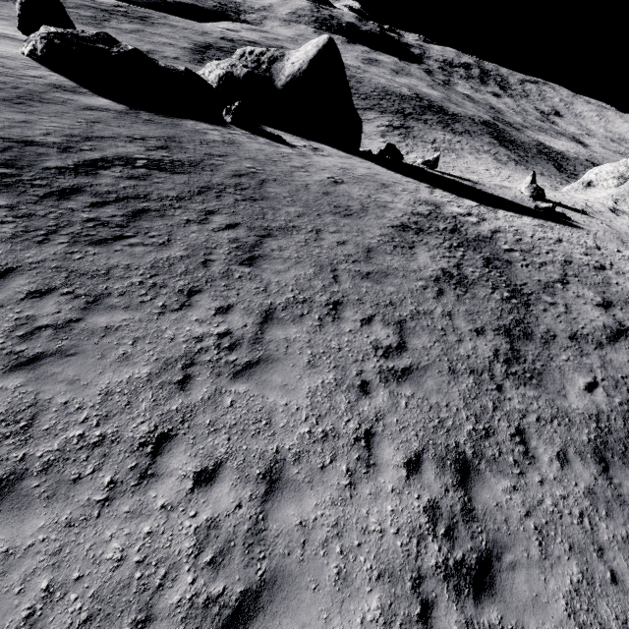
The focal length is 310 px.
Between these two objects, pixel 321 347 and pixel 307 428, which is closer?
pixel 307 428

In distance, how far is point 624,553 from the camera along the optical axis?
6340 millimetres

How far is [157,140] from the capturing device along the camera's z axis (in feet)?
46.9

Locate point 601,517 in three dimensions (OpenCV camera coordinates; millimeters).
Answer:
(6202, 4379, 6785)

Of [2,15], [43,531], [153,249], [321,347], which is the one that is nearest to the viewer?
[43,531]

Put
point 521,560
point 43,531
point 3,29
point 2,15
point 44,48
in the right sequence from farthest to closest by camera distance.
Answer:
point 2,15 > point 3,29 > point 44,48 > point 521,560 > point 43,531

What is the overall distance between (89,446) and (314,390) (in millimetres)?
4338

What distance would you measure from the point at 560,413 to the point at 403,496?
228 inches

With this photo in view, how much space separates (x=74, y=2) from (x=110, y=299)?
73.0 metres

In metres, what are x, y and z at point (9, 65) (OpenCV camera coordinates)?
(-15.52, -12.67, 15.99)

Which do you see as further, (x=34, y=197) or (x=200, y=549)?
(x=34, y=197)

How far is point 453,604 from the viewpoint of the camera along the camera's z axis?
507cm

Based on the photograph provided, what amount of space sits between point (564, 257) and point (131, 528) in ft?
70.6

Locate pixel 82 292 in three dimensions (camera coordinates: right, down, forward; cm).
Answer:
(-561, -53, 759)

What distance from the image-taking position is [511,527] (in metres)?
6.17

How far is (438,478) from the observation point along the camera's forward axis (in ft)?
21.4

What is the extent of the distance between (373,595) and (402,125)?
65879 millimetres

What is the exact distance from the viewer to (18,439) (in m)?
5.21

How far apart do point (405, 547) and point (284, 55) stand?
104ft

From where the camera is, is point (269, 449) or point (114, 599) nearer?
point (114, 599)

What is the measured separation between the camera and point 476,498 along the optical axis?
6.41m

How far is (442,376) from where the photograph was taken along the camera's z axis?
8.62 m

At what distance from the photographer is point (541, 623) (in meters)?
5.18
